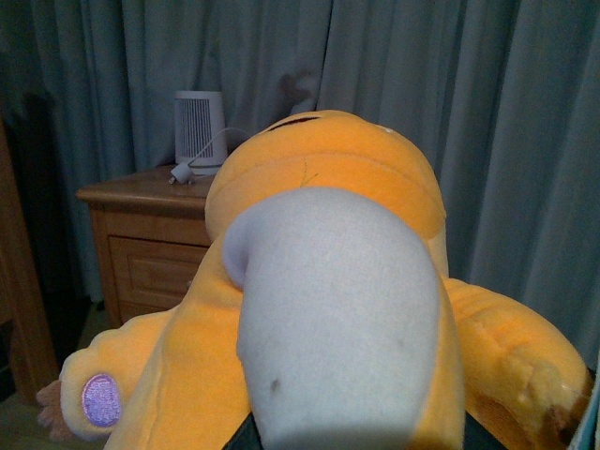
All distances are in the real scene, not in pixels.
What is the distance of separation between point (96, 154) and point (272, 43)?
665 millimetres

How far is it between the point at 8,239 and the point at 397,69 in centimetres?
93.6

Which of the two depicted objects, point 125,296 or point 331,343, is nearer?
point 331,343

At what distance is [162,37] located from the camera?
1.017 metres

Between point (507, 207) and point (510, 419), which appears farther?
point (507, 207)

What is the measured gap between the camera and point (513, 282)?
0.865m

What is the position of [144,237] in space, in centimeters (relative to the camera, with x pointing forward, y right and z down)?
(87.9, -36.8, 2.0)

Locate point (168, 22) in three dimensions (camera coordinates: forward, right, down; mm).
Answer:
(1002, -358, -559)

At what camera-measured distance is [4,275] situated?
31.15 inches

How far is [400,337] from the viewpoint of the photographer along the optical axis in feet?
0.221

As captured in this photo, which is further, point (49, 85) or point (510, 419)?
point (49, 85)

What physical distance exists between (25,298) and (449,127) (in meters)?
1.031

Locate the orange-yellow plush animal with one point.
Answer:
(319,179)

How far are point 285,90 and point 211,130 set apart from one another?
0.707 feet

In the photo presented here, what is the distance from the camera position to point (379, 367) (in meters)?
0.065

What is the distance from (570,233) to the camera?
798 millimetres

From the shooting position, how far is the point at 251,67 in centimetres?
96.3

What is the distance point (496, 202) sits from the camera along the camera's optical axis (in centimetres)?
82.5
